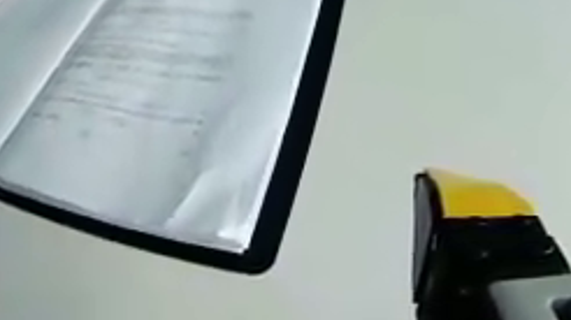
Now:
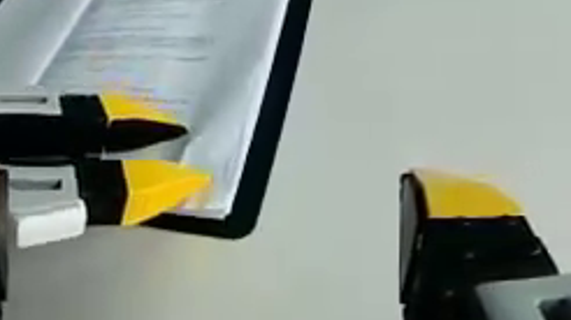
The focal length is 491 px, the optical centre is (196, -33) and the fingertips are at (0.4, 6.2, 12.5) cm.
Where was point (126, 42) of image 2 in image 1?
[139, 54]
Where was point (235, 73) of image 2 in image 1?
[255, 99]
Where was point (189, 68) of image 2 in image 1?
[205, 88]
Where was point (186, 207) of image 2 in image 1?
[201, 236]
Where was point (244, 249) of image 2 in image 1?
[262, 283]
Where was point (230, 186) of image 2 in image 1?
[248, 220]
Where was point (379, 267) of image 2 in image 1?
[391, 290]
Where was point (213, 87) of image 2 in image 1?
[231, 112]
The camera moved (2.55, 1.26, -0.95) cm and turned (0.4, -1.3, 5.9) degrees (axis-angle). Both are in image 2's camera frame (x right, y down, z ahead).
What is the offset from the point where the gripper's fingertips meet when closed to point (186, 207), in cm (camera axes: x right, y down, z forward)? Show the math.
Match in image 1: (201, 236)
Lens distortion: too large to triangulate
Depth ≈ 21.7 cm
Right of the camera ≈ -0.5 cm
Down from the camera ≈ 11.6 cm
Offset = (right, down, depth) − fingertips = (-0.5, 11.6, 21.7) − (0.4, 6.2, 12.5) = (-0.9, 5.4, 9.2) cm
Between the fingers? no
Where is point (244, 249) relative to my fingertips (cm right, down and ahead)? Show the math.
Match in image 1: (262, 283)
Lens distortion: too large to triangulate
Depth ≈ 19.2 cm
Right of the camera ≈ 2.1 cm
Down from the camera ≈ 12.5 cm
Offset = (right, down, depth) − fingertips = (2.1, 12.5, 19.2) − (0.4, 6.2, 12.5) = (1.7, 6.3, 6.7) cm
Between the fingers? no
